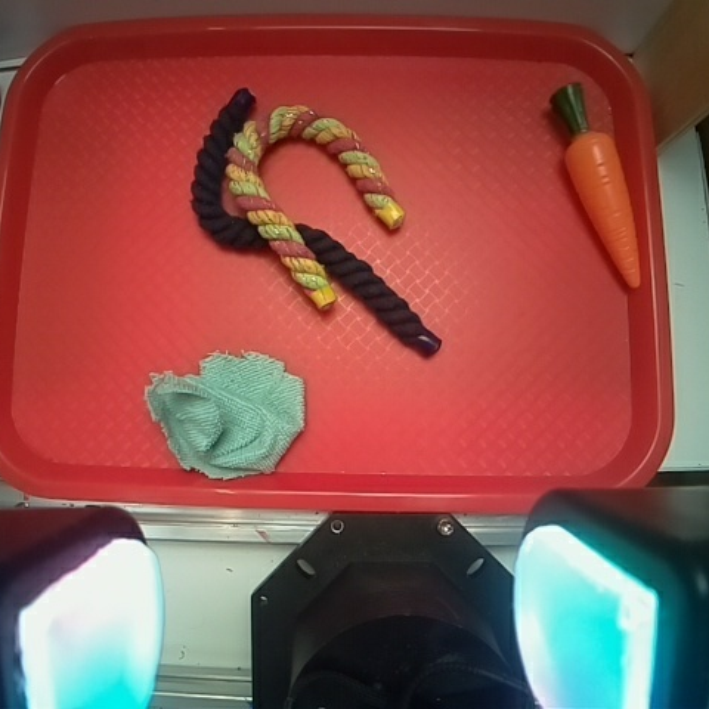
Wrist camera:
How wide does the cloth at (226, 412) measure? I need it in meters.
~0.085 m
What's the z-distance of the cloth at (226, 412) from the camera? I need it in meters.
~0.269 m
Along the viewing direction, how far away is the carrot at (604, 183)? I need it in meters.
~0.269 m
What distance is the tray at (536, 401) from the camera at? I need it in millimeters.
~277 mm
